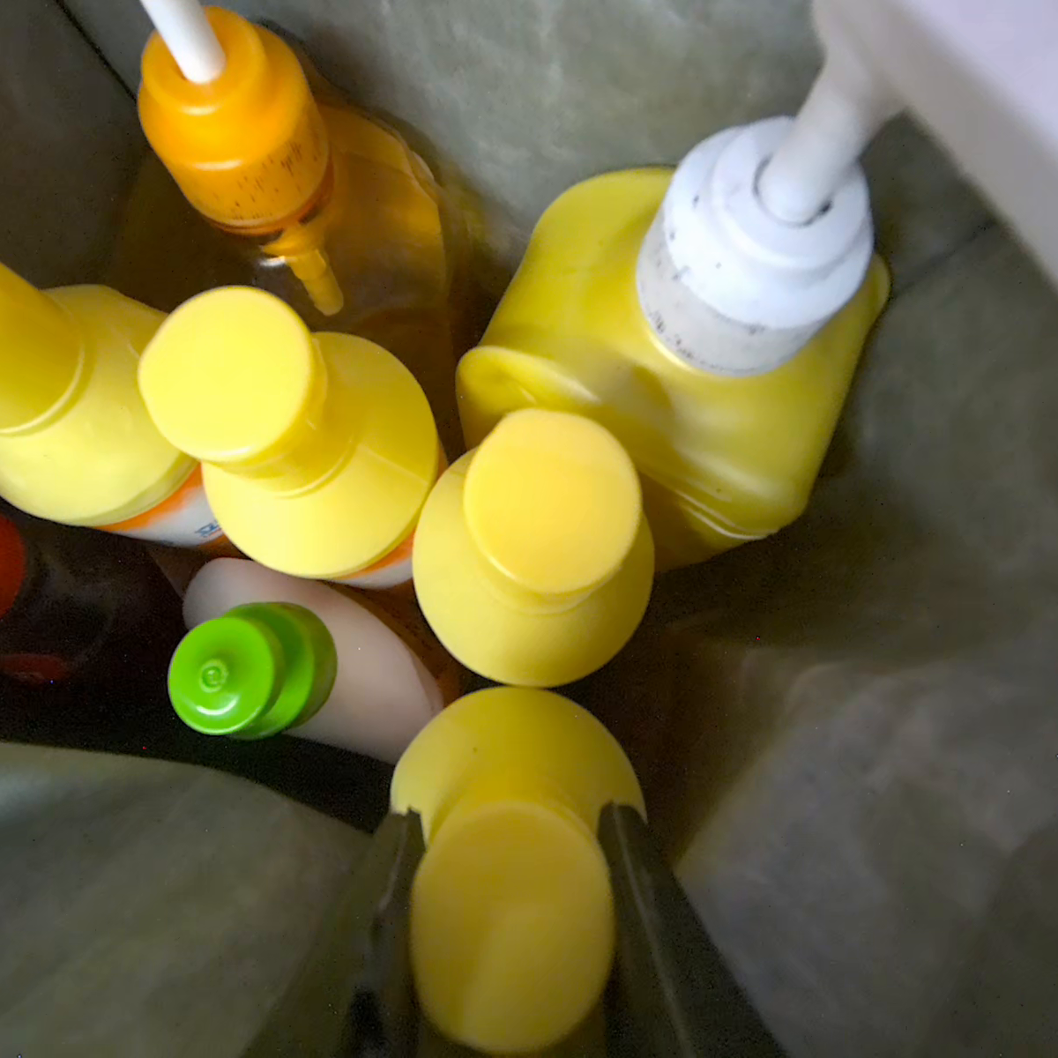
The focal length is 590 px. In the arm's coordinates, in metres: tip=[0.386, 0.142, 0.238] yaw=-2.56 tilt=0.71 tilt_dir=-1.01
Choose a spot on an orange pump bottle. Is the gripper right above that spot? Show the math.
Orange pump bottle: at (285, 182)
Spot straight below the gripper: (517, 847)
Offset right in the image ≈ -0.055 m
Offset up in the image ≈ 0.129 m
Image right, in the arm's axes = (cos(yaw), sin(yaw)) = (cos(-2.56), sin(-2.56)) = (-0.836, -0.549)
Image up, in the arm's axes = (-sin(yaw), cos(yaw)) = (0.549, -0.836)
Move = offset right · image right + offset up · image up = -0.055 · (-0.836, -0.549) + 0.129 · (0.549, -0.836) = (0.117, -0.078) m
New position = tip + move = (0.386, 0.142) + (0.117, -0.078) = (0.503, 0.064) m
Distance to move = √(0.117² + (-0.078)²) = 0.141 m
Lined up (within 0.02 m)? 0.141 ≥ 0.02, so no
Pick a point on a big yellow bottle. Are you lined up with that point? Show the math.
Big yellow bottle: at (651, 385)
Spot straight below the gripper: (517, 847)
Offset right in the image ≈ 0.028 m
Offset up in the image ≈ 0.081 m
Image right, in the arm's axes = (cos(yaw), sin(yaw)) = (cos(-2.56), sin(-2.56)) = (-0.836, -0.549)
Image up, in the arm's axes = (-sin(yaw), cos(yaw)) = (0.549, -0.836)
Move = offset right · image right + offset up · image up = 0.028 · (-0.836, -0.549) + 0.081 · (0.549, -0.836) = (0.021, -0.083) m
New position = tip + move = (0.386, 0.142) + (0.021, -0.083) = (0.407, 0.059) m
Distance to move = √(0.021² + (-0.083)²) = 0.086 m
Lined up (within 0.02 m)? 0.086 ≥ 0.02, so no
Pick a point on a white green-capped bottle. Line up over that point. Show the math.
White green-capped bottle: at (249, 669)
Spot straight below the gripper: (517, 847)
Offset right in the image ≈ -0.059 m
Offset up in the image ≈ 0.025 m
Image right, in the arm's axes = (cos(yaw), sin(yaw)) = (cos(-2.56), sin(-2.56)) = (-0.836, -0.549)
Image up, in the arm's axes = (-sin(yaw), cos(yaw)) = (0.549, -0.836)
Move = offset right · image right + offset up · image up = -0.059 · (-0.836, -0.549) + 0.025 · (0.549, -0.836) = (0.063, 0.011) m
New position = tip + move = (0.386, 0.142) + (0.063, 0.011) = (0.449, 0.153) m
Distance to move = √(0.063² + 0.011²) = 0.064 m
Lined up already (within 0.02 m)? 0.064 ≥ 0.02, so no
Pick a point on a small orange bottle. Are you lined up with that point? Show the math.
Small orange bottle: at (249, 145)
Spot straight below the gripper: (517, 847)
Offset right in the image ≈ -0.060 m
Offset up in the image ≈ 0.129 m
Image right, in the arm's axes = (cos(yaw), sin(yaw)) = (cos(-2.56), sin(-2.56)) = (-0.836, -0.549)
Image up, in the arm's axes = (-sin(yaw), cos(yaw)) = (0.549, -0.836)
Move = offset right · image right + offset up · image up = -0.060 · (-0.836, -0.549) + 0.129 · (0.549, -0.836) = (0.121, -0.075) m
New position = tip + move = (0.386, 0.142) + (0.121, -0.075) = (0.507, 0.067) m
Distance to move = √(0.121² + (-0.075)²) = 0.142 m
Lined up (within 0.02 m)? 0.142 ≥ 0.02, so no
